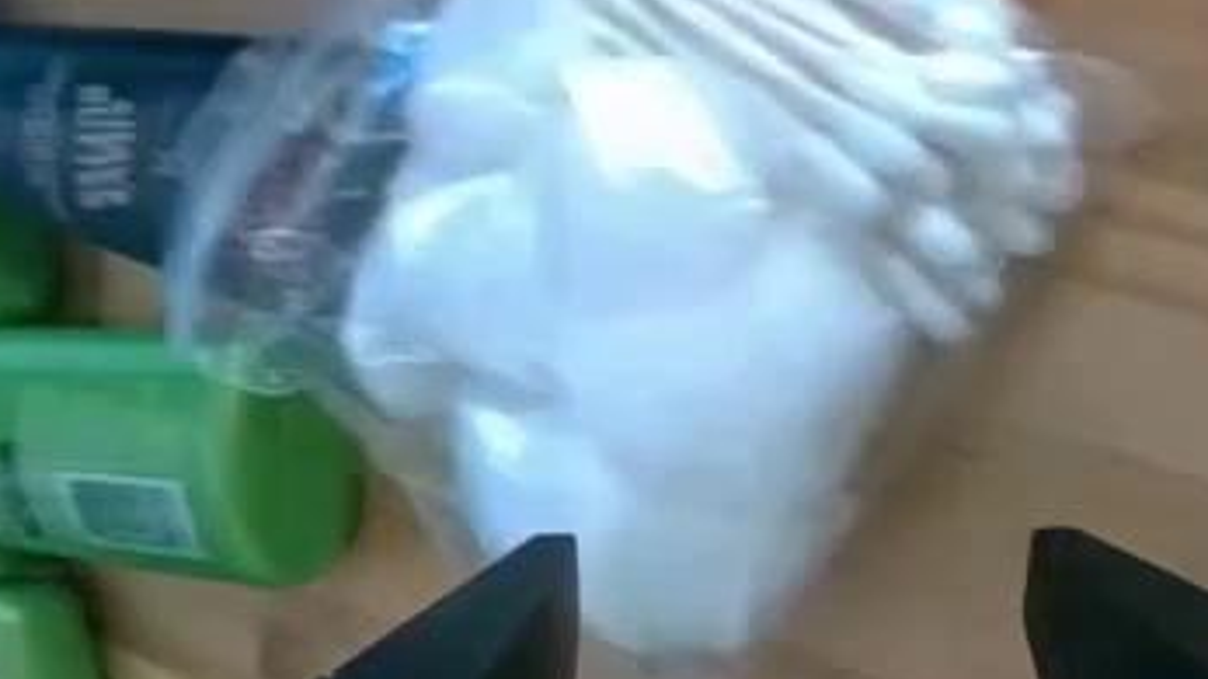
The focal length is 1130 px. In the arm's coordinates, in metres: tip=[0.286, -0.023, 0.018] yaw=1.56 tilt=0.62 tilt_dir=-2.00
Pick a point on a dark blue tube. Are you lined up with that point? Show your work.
Dark blue tube: at (71, 113)
Spot straight below the gripper: (935, 512)
Gap right in the image: about -0.127 m
Gap up in the image: about 0.050 m
Image right, in the arm's axes = (cos(yaw), sin(yaw)) = (cos(1.56), sin(1.56)) = (0.011, 1.000)
Image up, in the arm's axes = (-sin(yaw), cos(yaw)) = (-1.000, 0.011)
Move = gap right * image right + gap up * image up = -0.127 * (0.011, 1.000) + 0.050 * (-1.000, 0.011) = (-0.051, -0.126) m
Target = tip + move = (0.286, -0.023) + (-0.051, -0.126) = (0.235, -0.149) m
Distance to move = sqrt((-0.051)^2 + (-0.126)^2) = 0.136 m
Lined up (within 0.02 m)? 0.136 >= 0.02, so no
